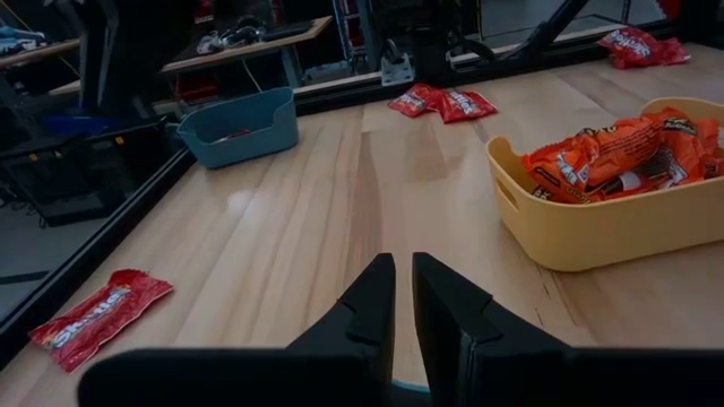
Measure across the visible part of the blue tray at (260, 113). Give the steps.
Actual size ≈ 14.3 cm
Opposite edges: (187, 144), (295, 115)
Apparent size = √((295 − 187)² + (144 − 115)²) = 112 px
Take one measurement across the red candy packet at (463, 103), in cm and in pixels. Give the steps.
Actual size ≈ 6.8 cm
Opposite edges: (434, 109), (487, 100)
Apparent size = √((487 − 434)² + (109 − 100)²) = 54 px
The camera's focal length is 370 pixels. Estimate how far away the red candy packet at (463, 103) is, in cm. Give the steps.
Depth = focal length × actual size / apparent size = 370 × 6.8 / 54 = 46.6 cm
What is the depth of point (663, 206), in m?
0.189
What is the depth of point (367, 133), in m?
0.480
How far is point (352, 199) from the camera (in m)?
0.353
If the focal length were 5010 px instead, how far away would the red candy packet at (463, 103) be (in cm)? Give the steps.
Depth = focal length × actual size / apparent size = 5010 × 6.8 / 54 = 630.9 cm
